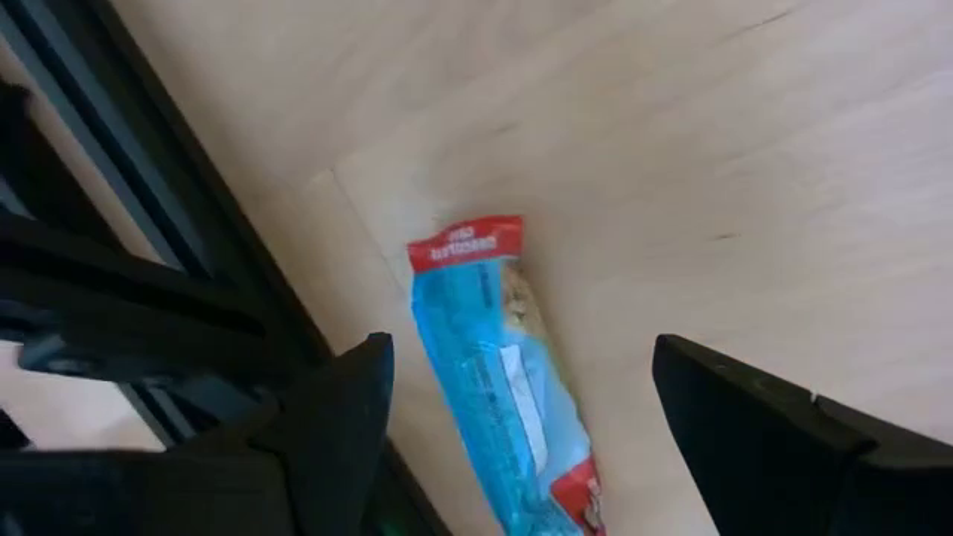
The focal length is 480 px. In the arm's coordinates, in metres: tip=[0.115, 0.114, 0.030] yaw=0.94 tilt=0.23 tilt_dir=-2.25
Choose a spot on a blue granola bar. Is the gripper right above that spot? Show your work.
Blue granola bar: pixel (499, 378)
Going straight down, the gripper lands at: (537, 312)
Offset right in the image: about -0.009 m
Offset up in the image: about -0.016 m
Image right, in the arm's axes = (cos(yaw), sin(yaw)) = (cos(0.94), sin(0.94)) = (0.590, 0.808)
Image up, in the arm's axes = (-sin(yaw), cos(yaw)) = (-0.808, 0.590)
Move = offset right * image right + offset up * image up = -0.009 * (0.590, 0.808) + (-0.016) * (-0.808, 0.590) = (0.008, -0.017) m
Goal = tip + move = (0.115, 0.114) + (0.008, -0.017) = (0.123, 0.097) m
Distance to move = sqrt(0.008^2 + (-0.017)^2) = 0.019 m
Lined up (within 0.02 m)? 0.019 < 0.02, so yes
